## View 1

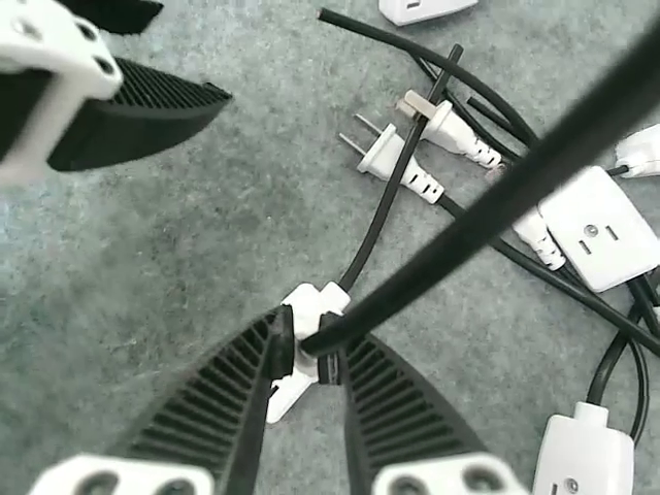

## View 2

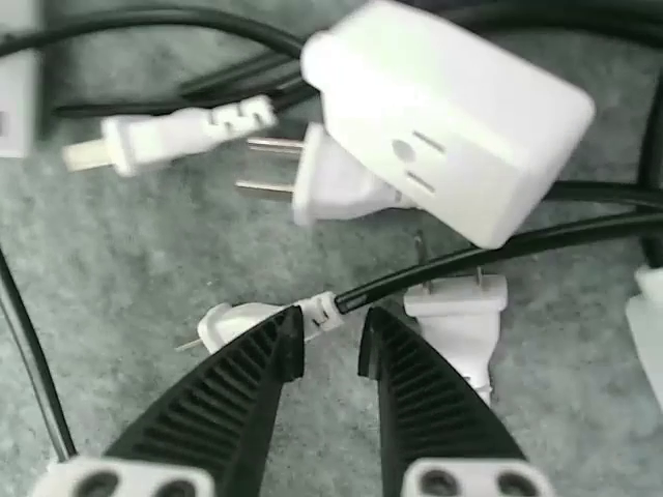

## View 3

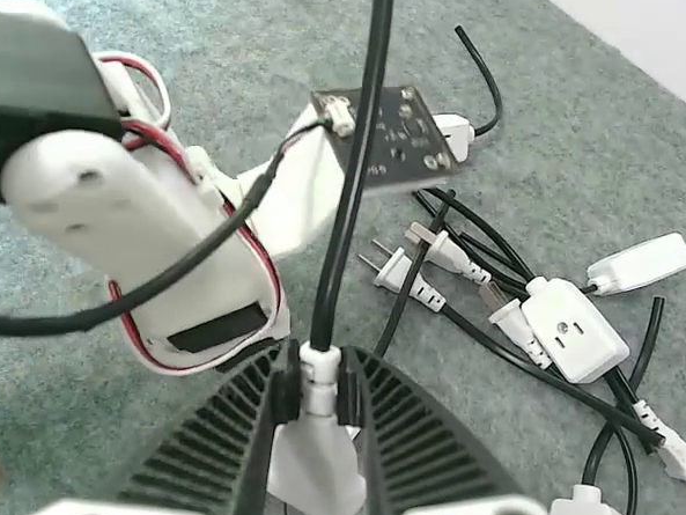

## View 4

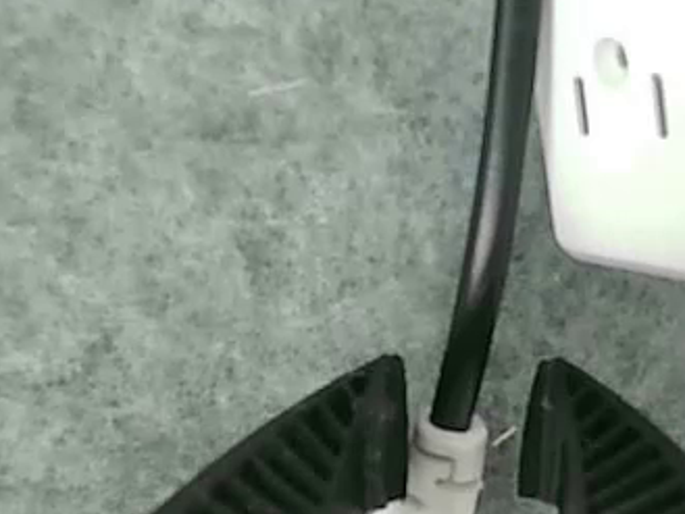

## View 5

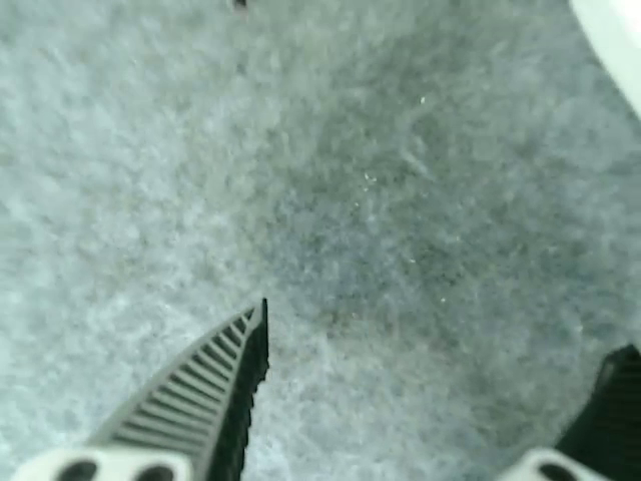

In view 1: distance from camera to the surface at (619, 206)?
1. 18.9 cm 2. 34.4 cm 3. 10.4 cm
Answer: 1
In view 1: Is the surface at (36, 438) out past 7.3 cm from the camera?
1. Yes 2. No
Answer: 1
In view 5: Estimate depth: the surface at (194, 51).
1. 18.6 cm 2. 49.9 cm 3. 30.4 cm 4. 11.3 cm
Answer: 4
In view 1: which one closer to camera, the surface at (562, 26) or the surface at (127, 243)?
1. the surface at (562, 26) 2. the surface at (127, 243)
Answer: 2
